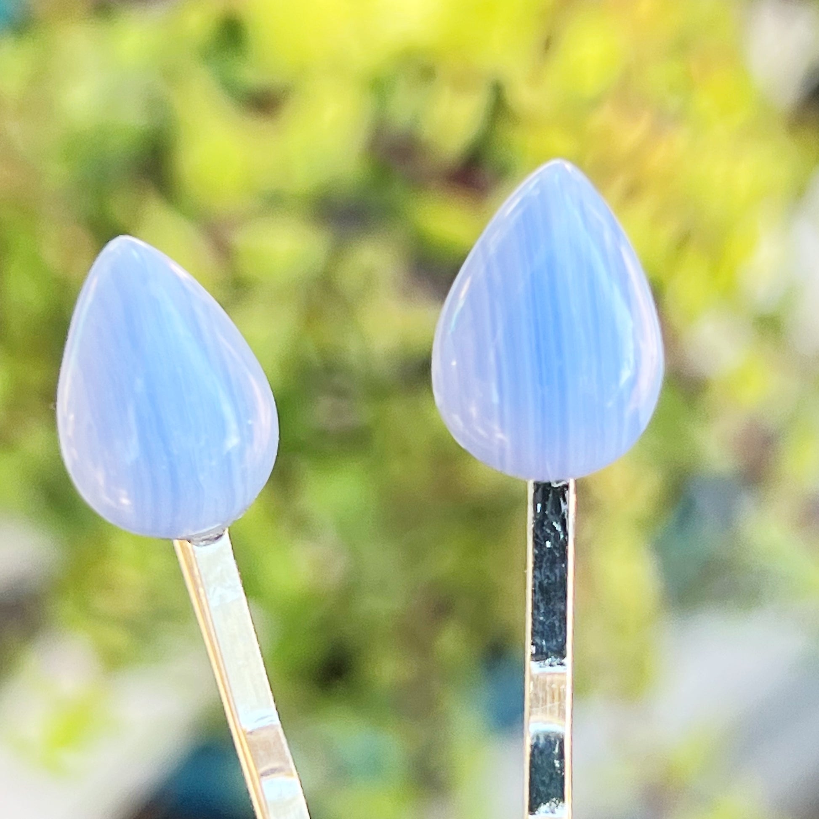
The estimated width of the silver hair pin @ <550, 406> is 0.4 inches.
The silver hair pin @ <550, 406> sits 2.4 inches from the camera.
